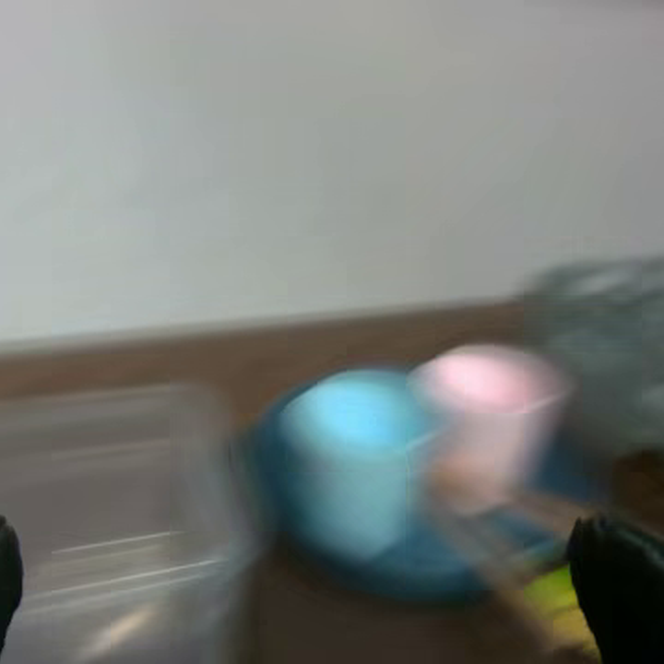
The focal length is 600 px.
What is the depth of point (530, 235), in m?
0.715
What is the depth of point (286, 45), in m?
0.551
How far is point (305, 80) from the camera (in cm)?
56.9
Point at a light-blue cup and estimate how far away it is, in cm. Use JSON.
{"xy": [358, 425], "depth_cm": 35.8}
